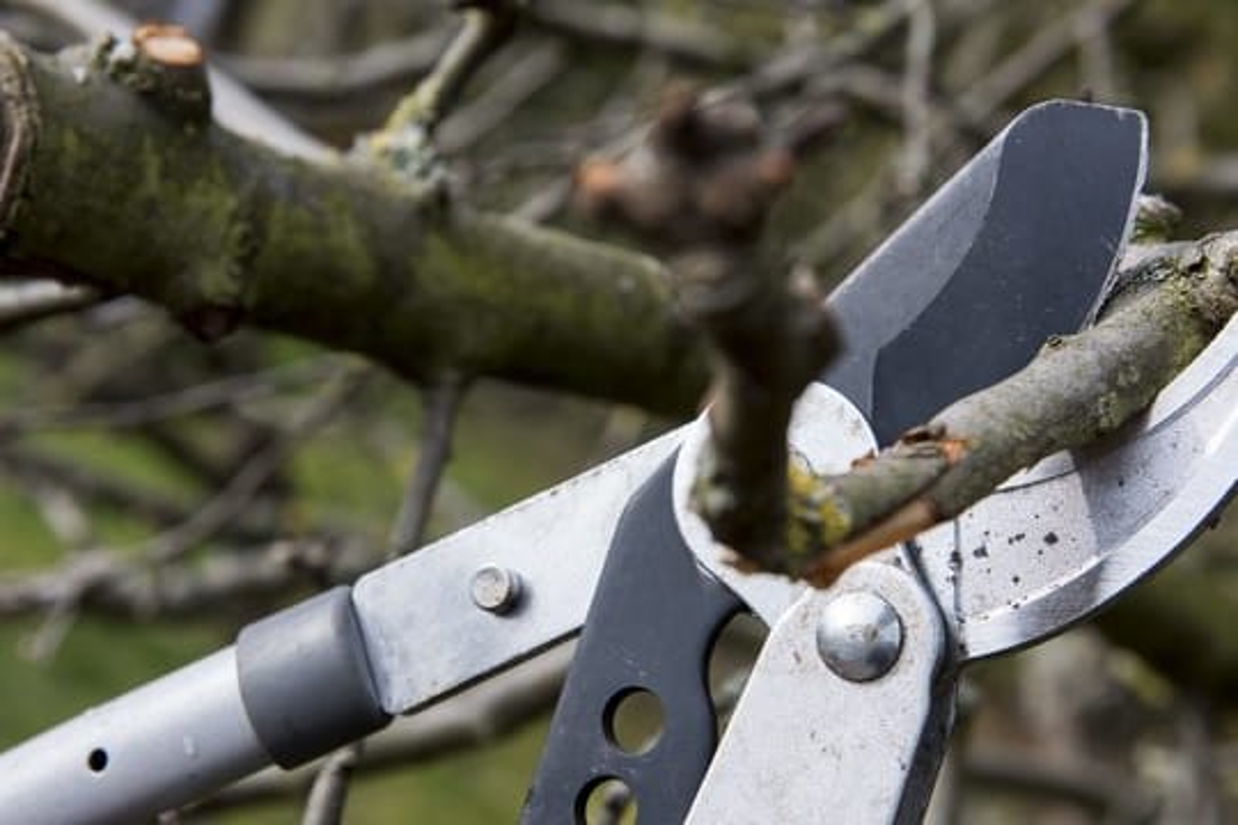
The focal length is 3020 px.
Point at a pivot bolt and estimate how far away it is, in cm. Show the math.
Position in the image: (860, 635)
Edges: (849, 594), (870, 679)
Size in the image = √((870 − 849)² + (679 − 594)²) = 88 px
True size ≈ 1.8 cm
Distance = focal length × true size ÷ size in the image = 3020 × 1.8 ÷ 88 = 61.8 cm
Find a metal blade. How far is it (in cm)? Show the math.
Position in the image: (991, 262)
Edges: (853, 399), (1138, 115)
Size in the image = √((1138 − 853)² + (399 − 115)²) = 402 px
True size ≈ 8.5 cm
Distance = focal length × true size ÷ size in the image = 3020 × 8.5 ÷ 402 = 63.9 cm
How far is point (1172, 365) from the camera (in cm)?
59.4
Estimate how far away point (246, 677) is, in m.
0.653
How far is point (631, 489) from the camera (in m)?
0.651
